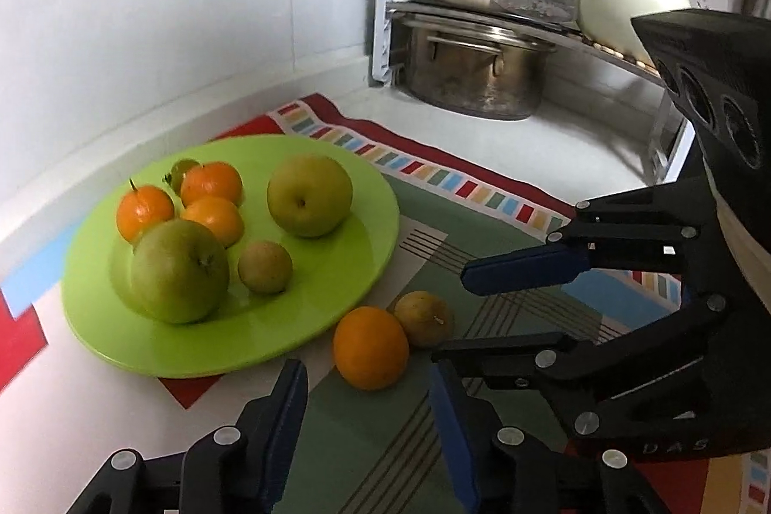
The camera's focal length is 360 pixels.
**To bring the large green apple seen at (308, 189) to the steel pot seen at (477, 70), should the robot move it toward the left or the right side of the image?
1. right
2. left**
1

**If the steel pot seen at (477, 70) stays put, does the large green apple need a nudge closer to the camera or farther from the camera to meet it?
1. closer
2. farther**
2

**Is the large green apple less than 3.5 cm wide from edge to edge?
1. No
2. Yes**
1

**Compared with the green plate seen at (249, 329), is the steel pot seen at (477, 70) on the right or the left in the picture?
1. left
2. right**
2

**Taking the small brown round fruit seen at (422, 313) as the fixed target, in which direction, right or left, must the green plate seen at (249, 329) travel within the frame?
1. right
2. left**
1

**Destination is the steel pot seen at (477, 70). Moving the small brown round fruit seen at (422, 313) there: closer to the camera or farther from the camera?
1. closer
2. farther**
2

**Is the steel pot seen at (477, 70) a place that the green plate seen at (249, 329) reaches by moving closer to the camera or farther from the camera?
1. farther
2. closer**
1

